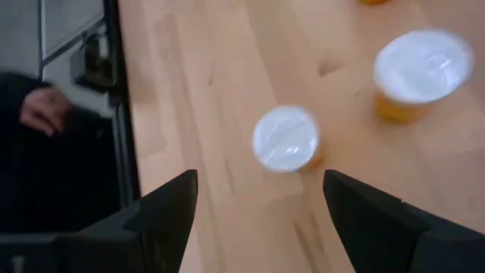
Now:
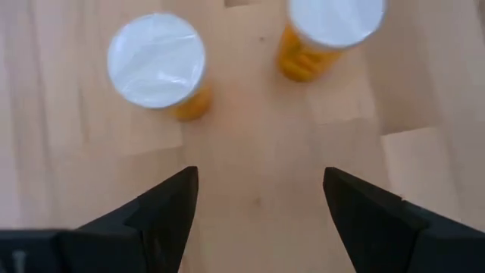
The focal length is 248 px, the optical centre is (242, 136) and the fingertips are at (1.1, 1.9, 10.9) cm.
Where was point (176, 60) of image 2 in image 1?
[297, 137]
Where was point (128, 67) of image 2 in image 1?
[266, 146]
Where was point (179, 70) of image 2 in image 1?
[300, 143]
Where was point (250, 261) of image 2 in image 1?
out of view
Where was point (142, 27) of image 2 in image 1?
[271, 119]
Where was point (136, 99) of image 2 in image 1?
[274, 166]
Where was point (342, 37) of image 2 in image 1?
[429, 92]
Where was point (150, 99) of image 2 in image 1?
[283, 166]
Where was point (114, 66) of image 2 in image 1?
[257, 147]
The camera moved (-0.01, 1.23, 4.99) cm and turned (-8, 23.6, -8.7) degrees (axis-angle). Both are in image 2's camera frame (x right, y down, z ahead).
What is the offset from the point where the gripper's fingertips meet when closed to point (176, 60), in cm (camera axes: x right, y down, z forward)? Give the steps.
Same point in image 1: (297, 137)
Lens distortion: small
With the camera's turn undone = (297, 137) rotated by (8, -23.6, 8.7) degrees = (196, 102)
Parallax in y = 102 - 60 = 42 px
Pixels from centre = 102 - 136 = -34 px
Depth = (focal length * move down - pixels from centre * move ahead) / parallax = (248 * 1.23 - (-34) * 4.99) / 42 = (305.04 - (-169.66)) / 42 = 474.7 / 42 = 11.3 cm
Right of the camera = (x - centre x) * depth / focal length = (176 - 242) * 11.3 / 248 = -3.0 cm
Down from the camera = (y - centre y) * depth / focal length = (60 - 136) * 11.3 / 248 = -3.5 cm
Offset = (right, down, depth) - fingertips = (-3.0, -3.5, 11.3) - (1.1, 1.9, 10.9) = (-4.1, -5.4, 0.4) cm
Would closing now pinch that exact spot? no
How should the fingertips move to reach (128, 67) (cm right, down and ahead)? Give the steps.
Same point in image 1: (266, 146)
Lens distortion: small
With the camera's turn undone = (266, 146) rotated by (8, -23.6, 8.7) degrees = (162, 106)
Parallax in y = 106 - 67 = 39 px
Pixels from centre = 106 - 136 = -30 px
Depth = (focal length * move down - pixels from centre * move ahead) / parallax = (248 * 1.23 - (-30) * 4.99) / 39 = (305.04 - (-149.7)) / 39 = 454.74 / 39 = 11.7 cm
Right of the camera = (x - centre x) * depth / focal length = (128 - 242) * 11.7 / 248 = -5.4 cm
Down from the camera = (y - centre y) * depth / focal length = (67 - 136) * 11.7 / 248 = -3.3 cm
Offset = (right, down, depth) - fingertips = (-5.4, -3.3, 11.7) - (1.1, 1.9, 10.9) = (-6.5, -5.2, 0.8) cm
Would closing now pinch that exact spot? no
